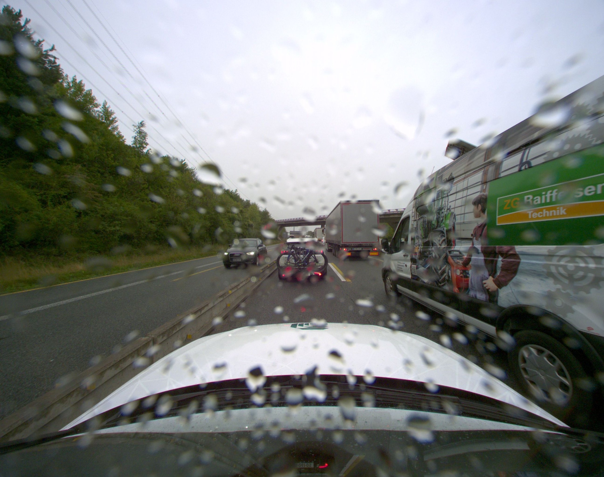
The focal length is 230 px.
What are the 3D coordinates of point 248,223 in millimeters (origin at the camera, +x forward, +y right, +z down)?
(46856, -11988, -2802)

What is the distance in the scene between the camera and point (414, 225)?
4312mm

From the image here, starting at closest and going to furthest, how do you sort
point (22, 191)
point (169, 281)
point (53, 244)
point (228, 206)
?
point (169, 281)
point (22, 191)
point (53, 244)
point (228, 206)

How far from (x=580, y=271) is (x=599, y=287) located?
0.48ft

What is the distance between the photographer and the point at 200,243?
84.4 feet

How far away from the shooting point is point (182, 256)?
17763mm

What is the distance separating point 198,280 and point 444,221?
8126 mm

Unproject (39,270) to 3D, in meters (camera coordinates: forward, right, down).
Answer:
(9.53, -11.22, 1.37)

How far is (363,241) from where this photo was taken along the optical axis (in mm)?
14691

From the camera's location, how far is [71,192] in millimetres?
13739

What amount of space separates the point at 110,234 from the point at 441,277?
781 inches

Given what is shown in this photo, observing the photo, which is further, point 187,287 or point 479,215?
point 187,287

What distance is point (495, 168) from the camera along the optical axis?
2459 mm

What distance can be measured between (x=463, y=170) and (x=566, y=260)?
164cm

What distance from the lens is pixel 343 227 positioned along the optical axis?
14.6 metres

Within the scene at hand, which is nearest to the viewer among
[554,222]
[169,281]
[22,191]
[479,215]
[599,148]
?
[599,148]

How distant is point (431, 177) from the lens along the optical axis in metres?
3.86

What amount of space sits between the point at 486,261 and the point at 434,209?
1.32 m

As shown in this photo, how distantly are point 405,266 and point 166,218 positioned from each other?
2213 cm

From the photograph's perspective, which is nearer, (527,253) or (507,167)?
(527,253)

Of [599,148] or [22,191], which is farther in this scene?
[22,191]

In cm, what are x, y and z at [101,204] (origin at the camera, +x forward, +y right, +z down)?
(1637, -1482, -237)

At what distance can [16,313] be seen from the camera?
483cm
